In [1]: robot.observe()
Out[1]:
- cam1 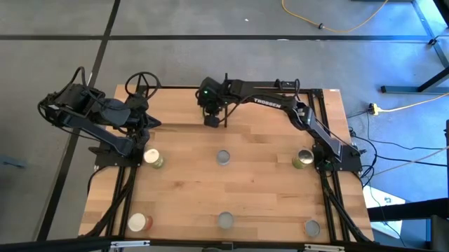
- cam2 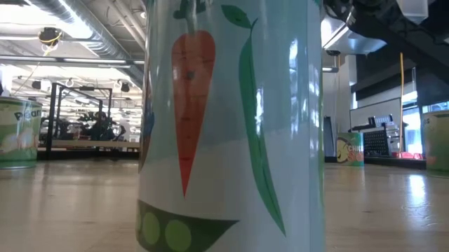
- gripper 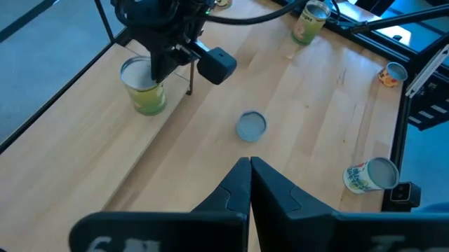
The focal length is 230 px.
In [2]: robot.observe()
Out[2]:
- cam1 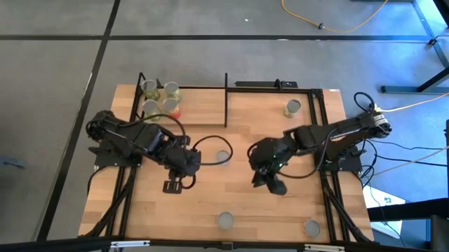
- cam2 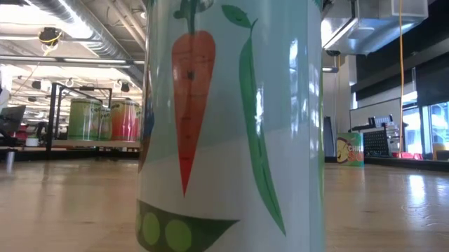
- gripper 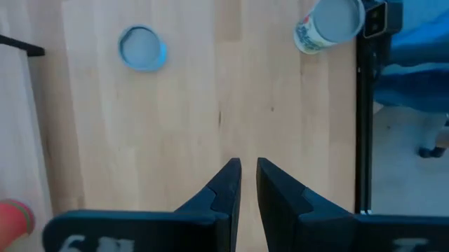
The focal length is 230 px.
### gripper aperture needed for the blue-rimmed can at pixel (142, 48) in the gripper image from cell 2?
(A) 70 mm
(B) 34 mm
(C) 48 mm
(A) 70 mm

